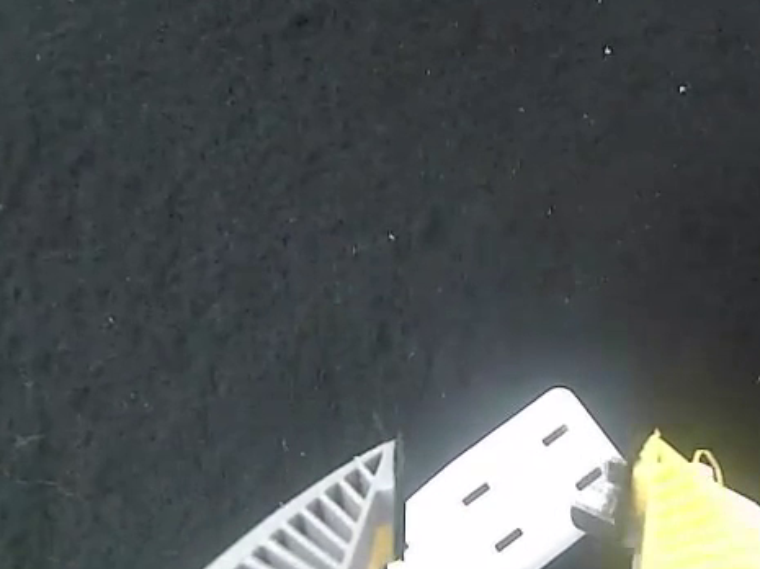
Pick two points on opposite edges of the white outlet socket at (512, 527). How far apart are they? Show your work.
Physical size ≈ 3.1 cm
Opposite edges: (459, 454), (542, 568)
Size in the image = sqrt((542 - 459)^2 + (568 - 454)^2) = 141 px
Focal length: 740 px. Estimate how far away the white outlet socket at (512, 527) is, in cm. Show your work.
Depth = focal length * physical size / size in the image = 740 * 3.1 / 141 = 16.3 cm
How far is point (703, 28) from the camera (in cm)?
22.0
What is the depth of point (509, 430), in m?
0.17
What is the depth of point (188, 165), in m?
0.20
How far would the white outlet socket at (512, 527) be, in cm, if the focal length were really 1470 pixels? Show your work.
Depth = focal length * physical size / size in the image = 1470 * 3.1 / 141 = 32.3 cm
